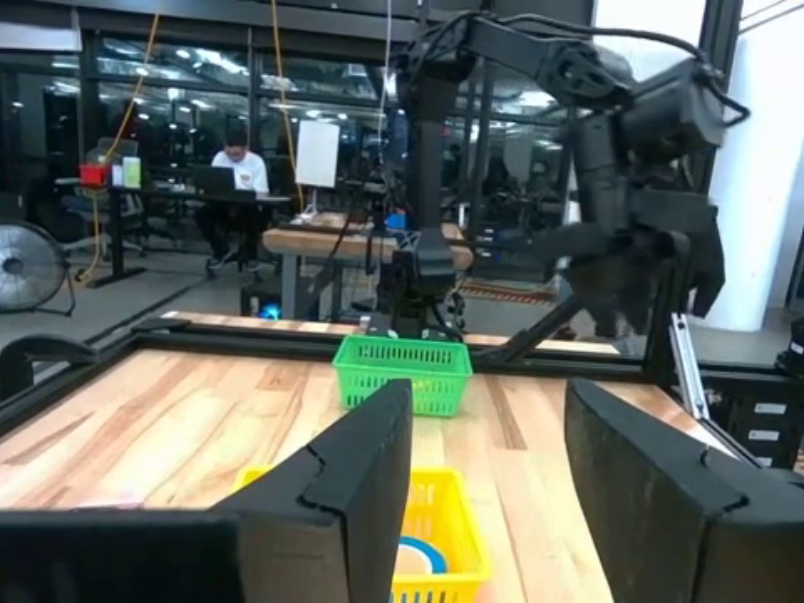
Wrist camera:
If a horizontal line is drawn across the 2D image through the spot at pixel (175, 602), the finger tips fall above it.
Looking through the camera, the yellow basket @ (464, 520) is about 356 millimetres away.
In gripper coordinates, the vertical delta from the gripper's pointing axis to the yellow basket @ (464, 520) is 198 millimetres down.
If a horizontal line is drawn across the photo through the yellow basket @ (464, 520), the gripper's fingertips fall above it.
